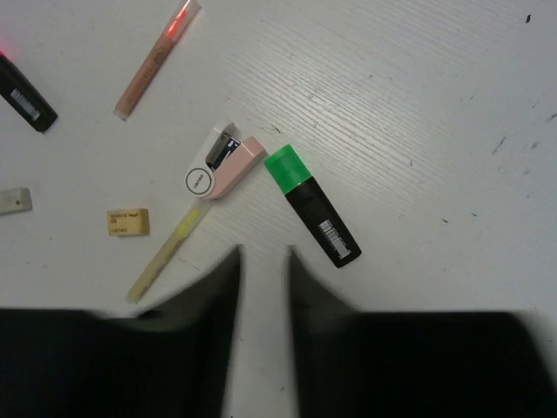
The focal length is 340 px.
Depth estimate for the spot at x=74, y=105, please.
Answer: 311 mm
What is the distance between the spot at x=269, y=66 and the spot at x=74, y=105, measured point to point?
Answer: 184 mm
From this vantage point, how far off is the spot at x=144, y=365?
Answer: 73 mm
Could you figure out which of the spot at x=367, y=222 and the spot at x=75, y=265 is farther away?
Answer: the spot at x=75, y=265
